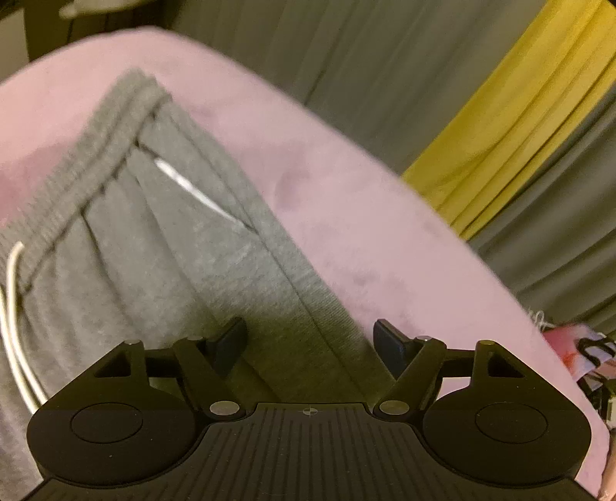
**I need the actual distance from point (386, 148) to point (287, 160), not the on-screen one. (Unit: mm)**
801

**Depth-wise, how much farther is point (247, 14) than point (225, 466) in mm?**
766

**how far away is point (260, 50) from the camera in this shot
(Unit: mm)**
908

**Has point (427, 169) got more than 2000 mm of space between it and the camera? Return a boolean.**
False

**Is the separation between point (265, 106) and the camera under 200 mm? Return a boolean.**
False

